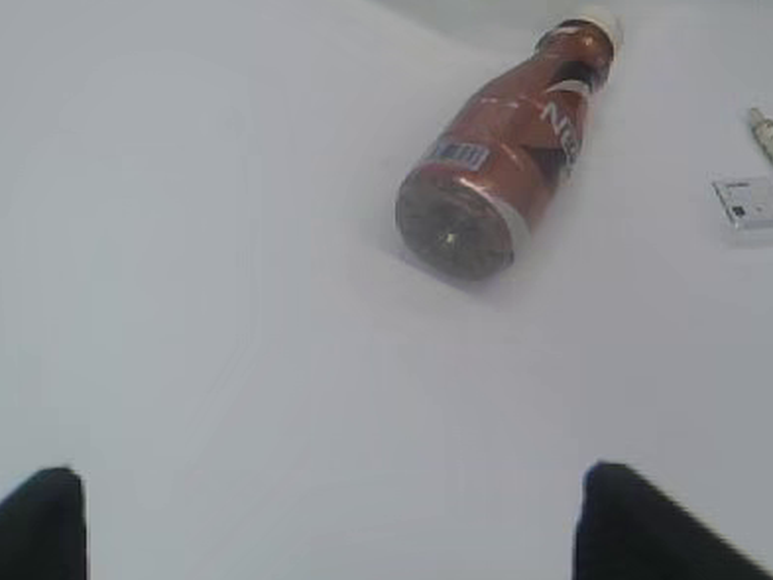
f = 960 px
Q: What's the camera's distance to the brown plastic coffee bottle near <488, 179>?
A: That's 38.6 centimeters.
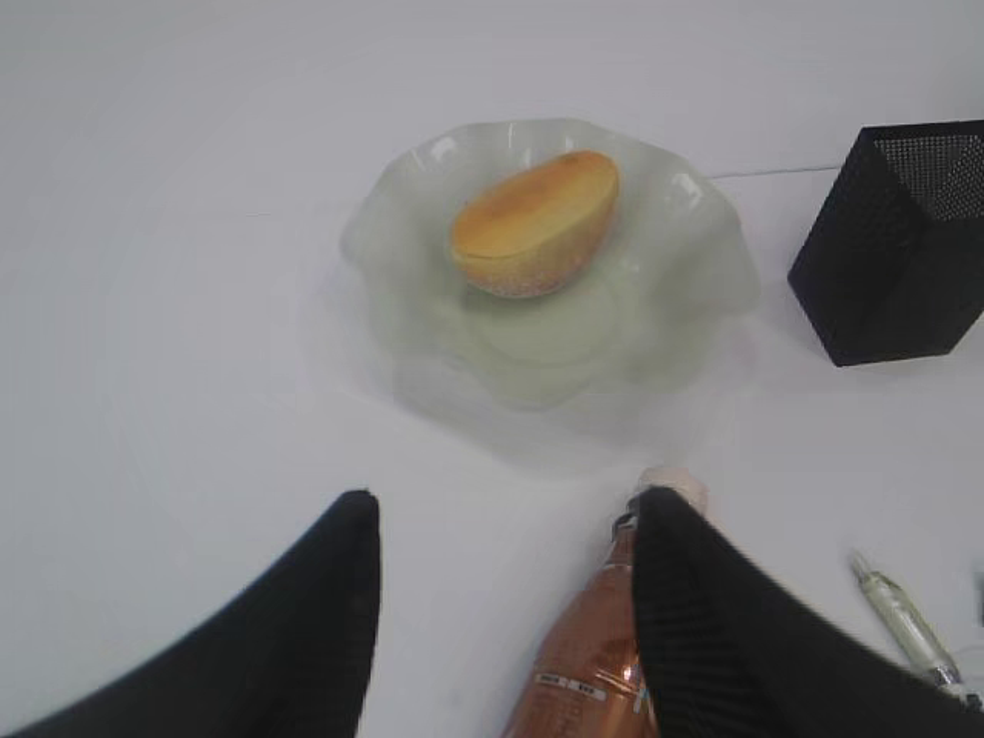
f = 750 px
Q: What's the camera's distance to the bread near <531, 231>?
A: That's 39.8 centimeters.
